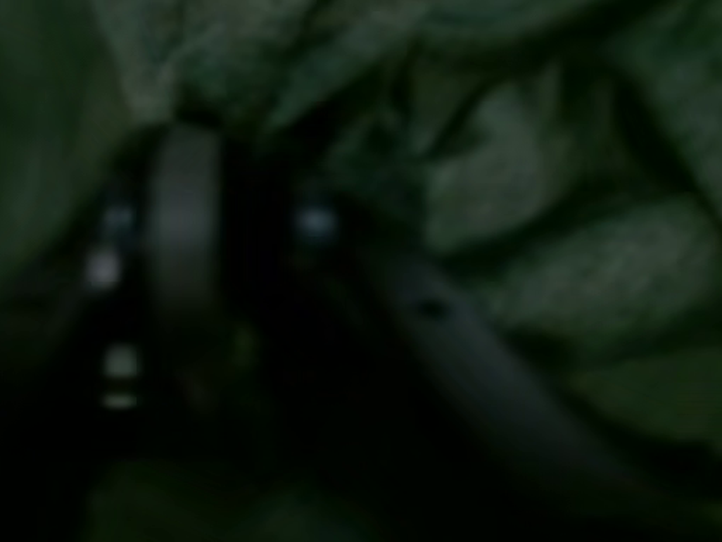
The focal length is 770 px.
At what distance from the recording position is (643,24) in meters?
0.12

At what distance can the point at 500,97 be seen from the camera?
0.12m

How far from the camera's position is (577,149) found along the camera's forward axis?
0.420ft

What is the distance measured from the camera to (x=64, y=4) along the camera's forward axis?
0.14 meters

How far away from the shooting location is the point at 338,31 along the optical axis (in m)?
0.12
